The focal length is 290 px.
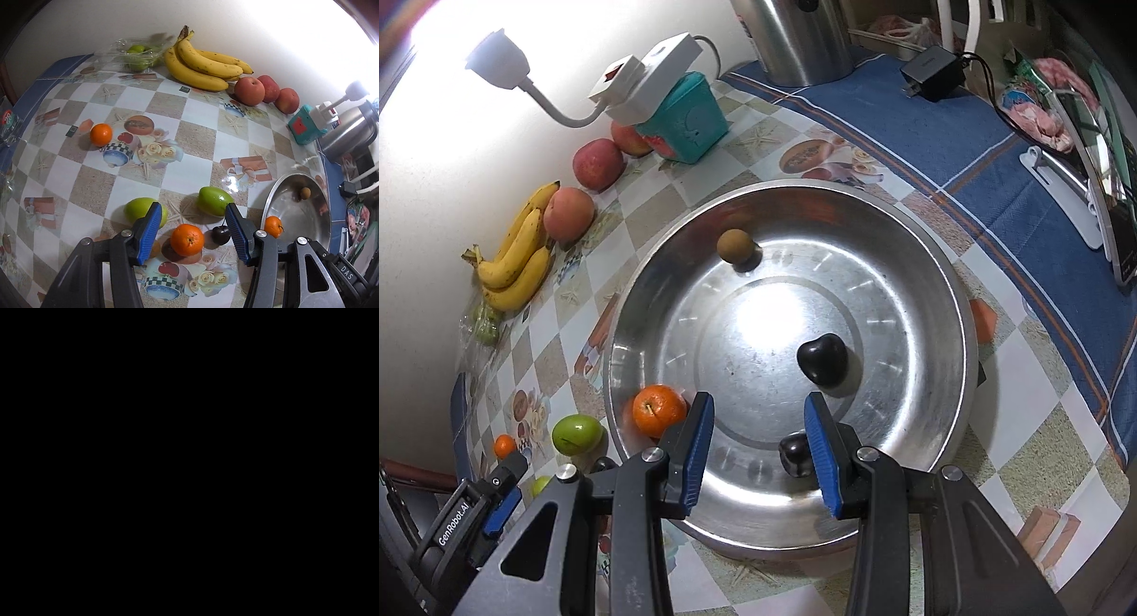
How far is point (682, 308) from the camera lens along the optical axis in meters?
0.215

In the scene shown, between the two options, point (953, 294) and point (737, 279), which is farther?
point (737, 279)

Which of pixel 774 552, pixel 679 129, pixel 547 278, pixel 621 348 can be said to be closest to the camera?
pixel 774 552

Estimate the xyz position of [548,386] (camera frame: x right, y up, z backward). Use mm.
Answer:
(-230, -67, -257)

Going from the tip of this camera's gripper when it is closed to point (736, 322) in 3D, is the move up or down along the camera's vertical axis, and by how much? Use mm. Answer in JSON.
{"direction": "up", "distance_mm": 40}

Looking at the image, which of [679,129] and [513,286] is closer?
[679,129]

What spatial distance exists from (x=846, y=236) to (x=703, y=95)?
20.5 centimetres

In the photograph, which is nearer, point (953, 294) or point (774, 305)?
point (953, 294)

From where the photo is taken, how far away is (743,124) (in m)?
0.266

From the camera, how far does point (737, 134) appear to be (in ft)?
0.863

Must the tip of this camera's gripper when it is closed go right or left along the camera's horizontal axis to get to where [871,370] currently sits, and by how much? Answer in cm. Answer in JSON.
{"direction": "right", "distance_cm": 6.6}

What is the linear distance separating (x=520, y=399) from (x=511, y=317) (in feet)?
0.520

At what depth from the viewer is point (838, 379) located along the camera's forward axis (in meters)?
0.153

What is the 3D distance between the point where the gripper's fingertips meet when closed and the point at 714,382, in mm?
68

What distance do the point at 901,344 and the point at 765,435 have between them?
97mm

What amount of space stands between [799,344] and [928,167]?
0.178m

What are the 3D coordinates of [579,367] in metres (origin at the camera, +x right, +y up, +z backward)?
(-0.172, -0.041, -0.243)

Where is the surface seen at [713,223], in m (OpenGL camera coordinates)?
(-0.031, 0.075, -0.201)

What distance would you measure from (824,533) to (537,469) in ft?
1.054

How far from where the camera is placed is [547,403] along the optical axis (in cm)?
25.2

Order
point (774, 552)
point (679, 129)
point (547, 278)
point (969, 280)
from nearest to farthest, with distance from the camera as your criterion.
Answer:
point (774, 552) < point (969, 280) < point (679, 129) < point (547, 278)

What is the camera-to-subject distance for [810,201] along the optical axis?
17.6 cm

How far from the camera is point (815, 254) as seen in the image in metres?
0.190

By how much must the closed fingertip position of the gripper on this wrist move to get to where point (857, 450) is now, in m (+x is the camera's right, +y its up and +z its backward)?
(0.029, 0.000, 0.053)

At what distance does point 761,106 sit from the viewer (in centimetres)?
26.9

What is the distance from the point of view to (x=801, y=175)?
8.49 inches

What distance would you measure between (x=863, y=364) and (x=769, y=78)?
37.1cm
